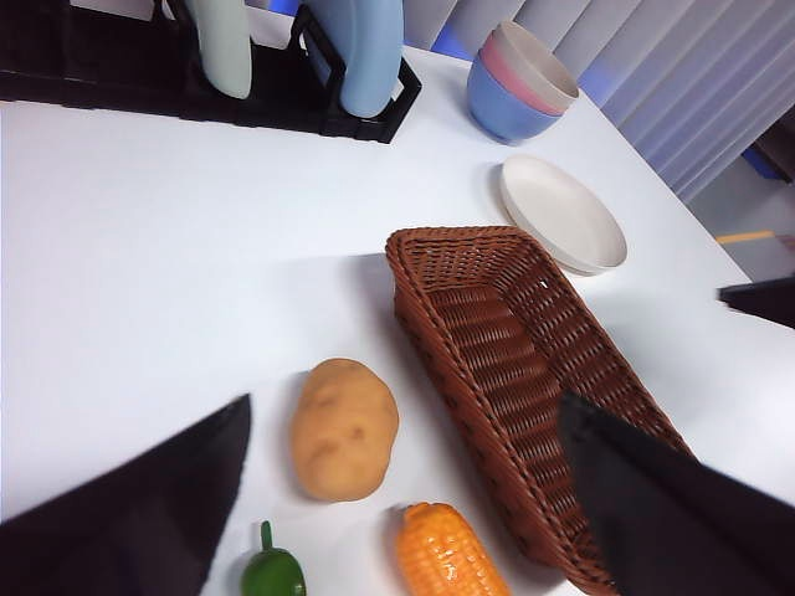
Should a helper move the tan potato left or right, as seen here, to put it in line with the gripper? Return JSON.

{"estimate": "right"}

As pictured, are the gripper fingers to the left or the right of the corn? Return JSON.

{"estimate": "left"}

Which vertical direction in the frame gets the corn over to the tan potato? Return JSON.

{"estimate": "up"}

